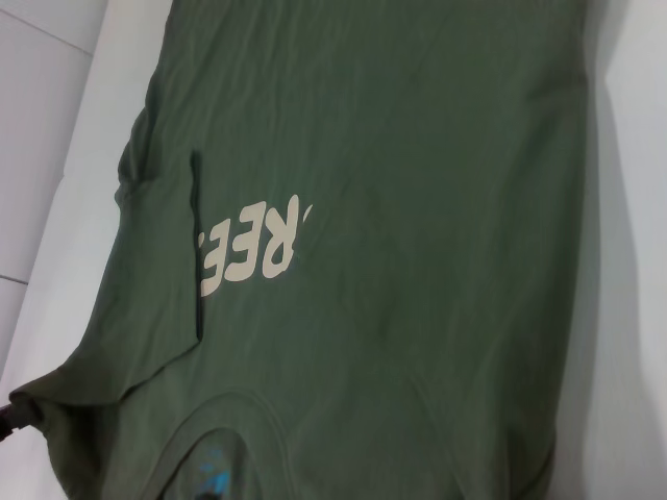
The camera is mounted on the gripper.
**Please tell me the depth of pixel column 288, row 402 as seen from the camera. Give it in metres. Answer in JSON.**
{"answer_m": 0.322}

**How far is pixel column 566, row 339 to the shirt at column 396, row 156? Give it in metres. Answer in JSON.**
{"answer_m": 0.127}

**Range to the shirt at column 396, row 156? Give it in metres. Answer in JSON.**
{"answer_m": 0.315}

**What distance is pixel column 82, row 254 from the camera at? Give it in metres. Answer in JSON.**
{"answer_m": 0.715}

**Say whether pixel column 301, row 303 is located less than 0.2 m from the camera that shot this. Answer in JSON.**
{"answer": false}

**Which one is closer up, pixel column 566, row 339 or pixel column 265, row 102? Answer in JSON.**
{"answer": "pixel column 566, row 339"}

**Work out whether pixel column 321, row 83 or pixel column 552, row 357 is the more distant one. Answer in JSON.**
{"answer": "pixel column 321, row 83"}

